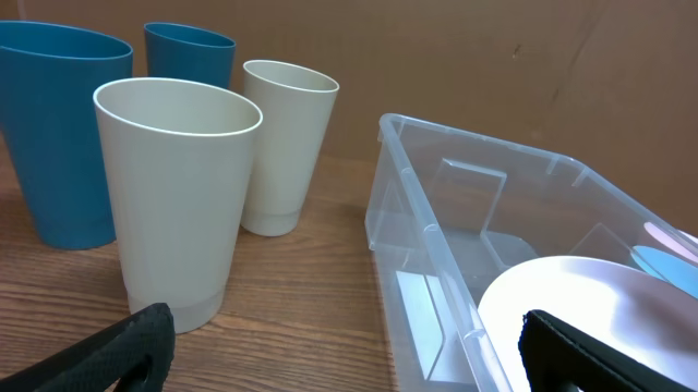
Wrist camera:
### How would the fingertips need to move, in cm along the camera axes x right, y down, z forward, to reach the blue cup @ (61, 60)? Give x, y, z.
(-18.1, -12.0, 12.6)

